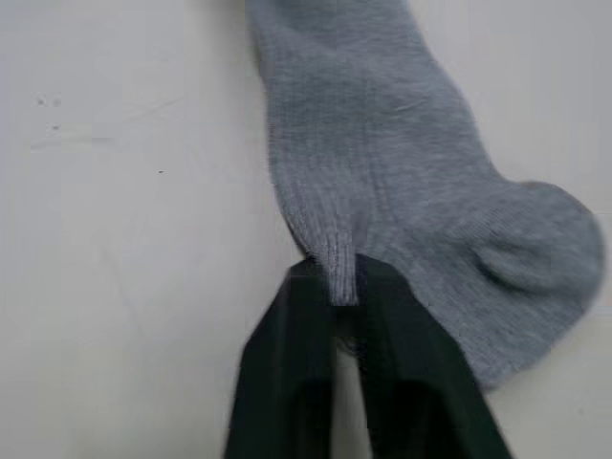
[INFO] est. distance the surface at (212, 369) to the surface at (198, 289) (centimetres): 2.0
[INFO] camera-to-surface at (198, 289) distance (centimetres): 9.2
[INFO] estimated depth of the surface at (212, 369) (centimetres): 8.4
